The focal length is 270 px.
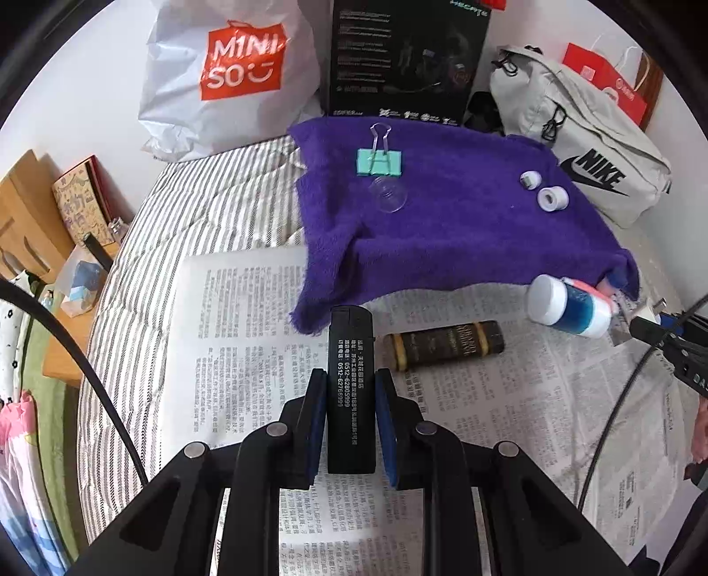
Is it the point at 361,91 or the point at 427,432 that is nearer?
the point at 427,432

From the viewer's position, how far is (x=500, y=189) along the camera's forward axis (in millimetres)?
252

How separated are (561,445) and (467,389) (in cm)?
8.7

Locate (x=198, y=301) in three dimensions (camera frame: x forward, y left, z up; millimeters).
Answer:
(164, 103, 4)

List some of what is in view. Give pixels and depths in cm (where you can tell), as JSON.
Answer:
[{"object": "clear cap", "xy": [390, 195]}, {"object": "black lighter", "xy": [351, 354], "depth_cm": 12.2}, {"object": "green binder clip", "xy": [380, 160], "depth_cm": 23.4}, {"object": "black headset box", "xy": [407, 58]}, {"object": "brown-gold tube", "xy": [444, 344], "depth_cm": 15.2}, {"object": "Miniso bag", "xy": [239, 75]}]

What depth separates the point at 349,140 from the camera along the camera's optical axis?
10.02 inches

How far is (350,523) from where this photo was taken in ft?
0.346

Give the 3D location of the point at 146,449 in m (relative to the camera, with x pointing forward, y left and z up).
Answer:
(0.114, 0.124, -0.087)

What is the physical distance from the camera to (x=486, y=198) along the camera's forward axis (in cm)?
24.0

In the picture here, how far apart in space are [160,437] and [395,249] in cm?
18.1

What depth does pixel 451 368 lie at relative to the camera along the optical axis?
155mm

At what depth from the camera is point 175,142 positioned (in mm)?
236

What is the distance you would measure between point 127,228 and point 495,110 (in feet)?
2.374

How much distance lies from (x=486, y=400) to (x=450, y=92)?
39.8cm

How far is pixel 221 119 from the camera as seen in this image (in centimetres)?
22.4

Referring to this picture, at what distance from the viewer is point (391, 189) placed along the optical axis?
0.219 metres

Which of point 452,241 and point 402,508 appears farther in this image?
point 452,241

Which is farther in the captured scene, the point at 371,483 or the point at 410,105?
the point at 410,105
